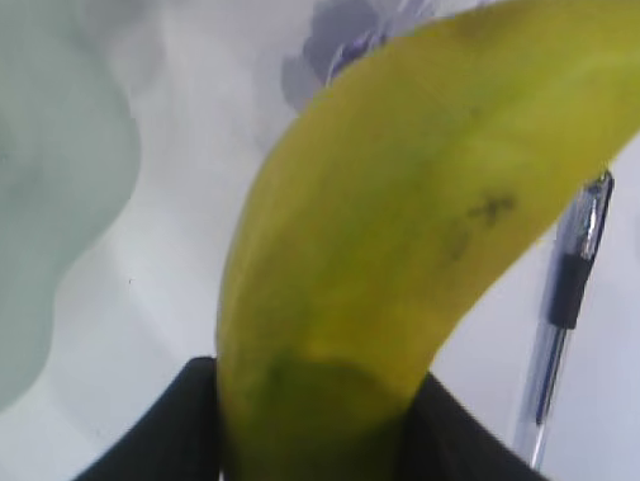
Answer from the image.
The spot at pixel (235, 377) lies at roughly 9 cm from the camera.
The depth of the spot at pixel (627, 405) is 28 cm.
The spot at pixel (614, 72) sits 7 cm from the camera.
